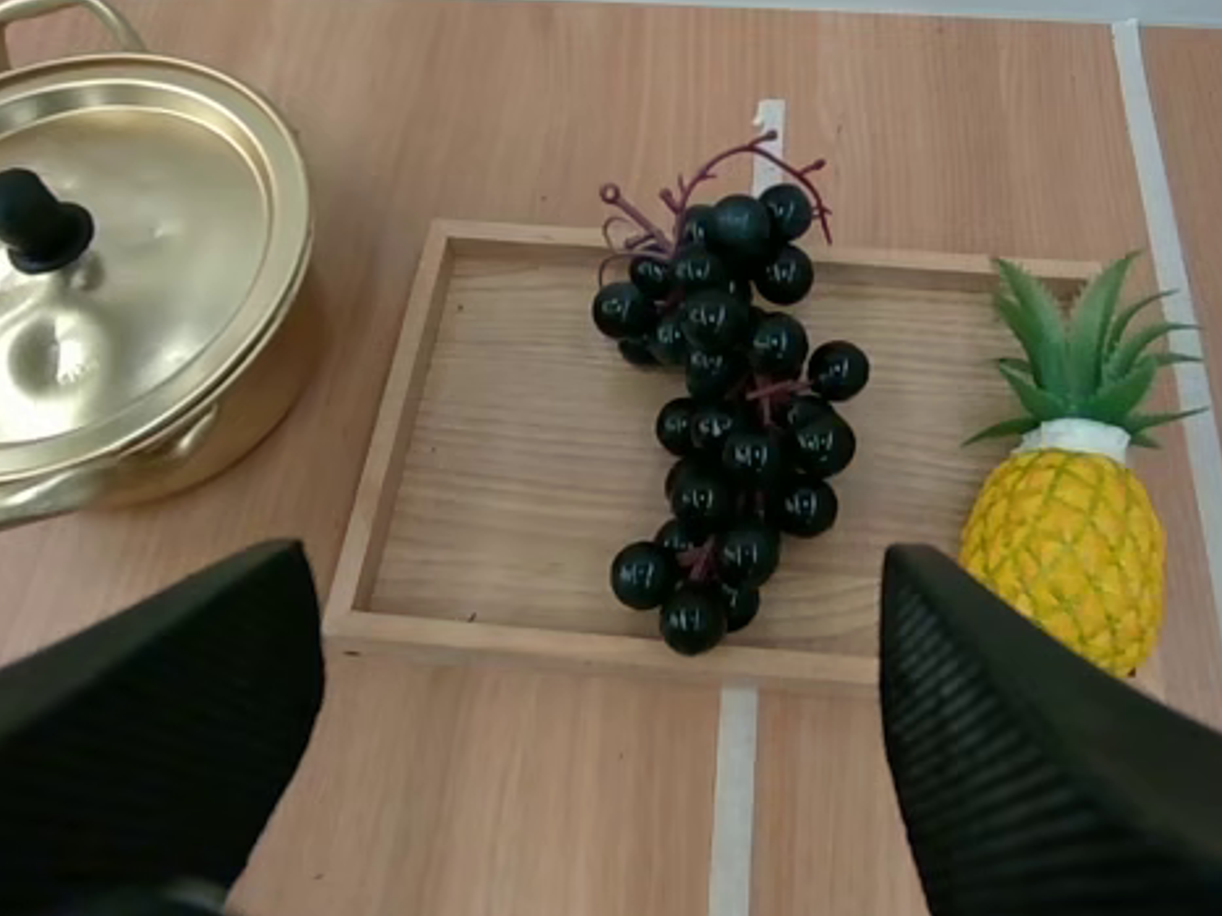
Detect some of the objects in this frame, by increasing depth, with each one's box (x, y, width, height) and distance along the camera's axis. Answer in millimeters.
yellow toy pineapple: [960, 254, 236, 421]; 288 mm
black grape bunch: [591, 133, 278, 521]; 318 mm
wooden tray: [324, 222, 691, 466]; 364 mm

